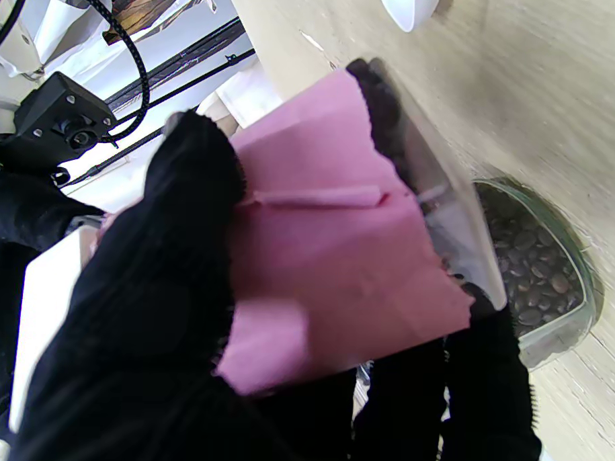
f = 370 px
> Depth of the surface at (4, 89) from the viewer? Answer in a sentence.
The photo places the surface at (4, 89) at a depth of 20.5cm.
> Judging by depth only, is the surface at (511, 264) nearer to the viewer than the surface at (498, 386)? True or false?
False.
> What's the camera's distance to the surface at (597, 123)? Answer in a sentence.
The camera is separated from the surface at (597, 123) by 14.4cm.
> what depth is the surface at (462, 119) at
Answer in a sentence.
From the viewpoint of this photo, the surface at (462, 119) is 23.5cm away.
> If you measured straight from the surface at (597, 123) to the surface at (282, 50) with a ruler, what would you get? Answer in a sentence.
The direct distance between the surface at (597, 123) and the surface at (282, 50) works out to 56.8cm.
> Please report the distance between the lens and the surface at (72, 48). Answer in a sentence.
From where the picture was taken, the surface at (72, 48) is about 193.5cm away.
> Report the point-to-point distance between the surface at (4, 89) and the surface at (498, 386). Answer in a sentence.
The real-world distance between the surface at (4, 89) and the surface at (498, 386) is approximately 27.7cm.
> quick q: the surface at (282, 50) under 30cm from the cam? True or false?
False.
